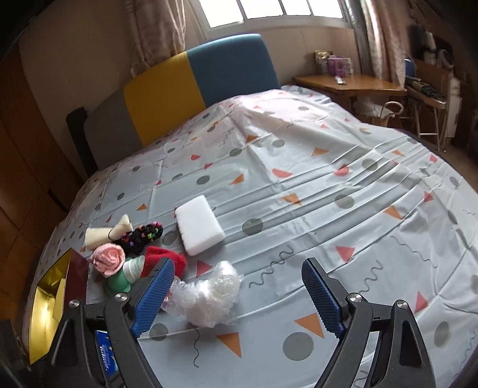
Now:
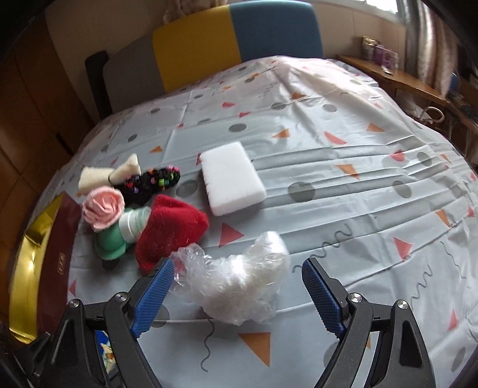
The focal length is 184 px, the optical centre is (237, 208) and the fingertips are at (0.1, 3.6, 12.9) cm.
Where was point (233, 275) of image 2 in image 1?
[200, 292]
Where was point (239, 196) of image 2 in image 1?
[205, 239]
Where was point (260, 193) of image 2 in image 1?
[220, 234]
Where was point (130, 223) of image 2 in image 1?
[131, 268]
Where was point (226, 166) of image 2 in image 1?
[194, 218]
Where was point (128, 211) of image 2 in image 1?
[128, 260]
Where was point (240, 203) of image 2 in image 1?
[206, 244]
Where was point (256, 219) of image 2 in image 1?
[220, 253]
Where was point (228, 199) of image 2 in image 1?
[197, 242]
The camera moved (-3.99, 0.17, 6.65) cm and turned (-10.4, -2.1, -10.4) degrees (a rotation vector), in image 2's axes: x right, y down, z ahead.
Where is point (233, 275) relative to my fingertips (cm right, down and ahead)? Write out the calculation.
Same point in image 1: (200, 292)
Lens distortion: too large to triangulate
Depth by eye ≈ 11.2 cm
Right of the camera ≈ -0.2 cm
Down from the camera ≈ 4.3 cm
Offset = (right, down, depth) - fingertips = (-0.2, 4.3, 11.2) - (0.1, 3.6, 12.9) = (-0.3, 0.7, -1.7) cm
Would the fingertips close on that exact spot? yes
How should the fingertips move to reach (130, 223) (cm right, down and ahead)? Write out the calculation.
Same point in image 1: (131, 268)
Lens distortion: too large to triangulate
Depth by eye ≈ 17.1 cm
Right of the camera ≈ -11.4 cm
Down from the camera ≈ 1.6 cm
Offset = (right, down, depth) - fingertips = (-11.4, 1.6, 17.1) - (0.1, 3.6, 12.9) = (-11.5, -2.0, 4.2) cm
Would the fingertips close on that exact spot? no
